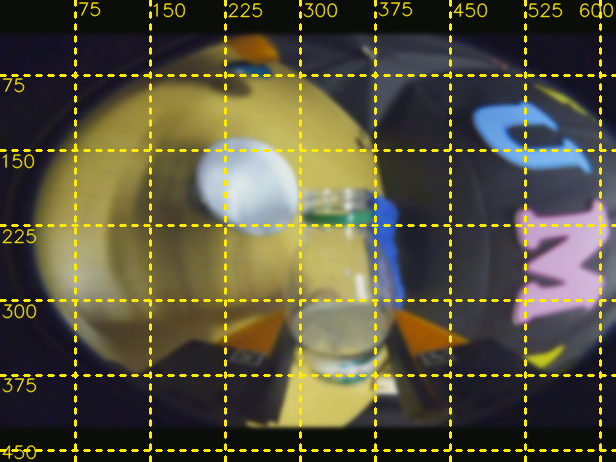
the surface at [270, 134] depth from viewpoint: 20 cm
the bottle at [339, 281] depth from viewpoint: 9 cm
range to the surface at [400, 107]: 47 cm
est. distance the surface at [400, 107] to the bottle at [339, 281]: 71 cm
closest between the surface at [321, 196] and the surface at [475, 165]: the surface at [321, 196]
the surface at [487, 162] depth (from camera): 29 cm
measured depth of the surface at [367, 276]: 9 cm
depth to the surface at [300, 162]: 24 cm
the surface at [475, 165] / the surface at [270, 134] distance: 48 cm
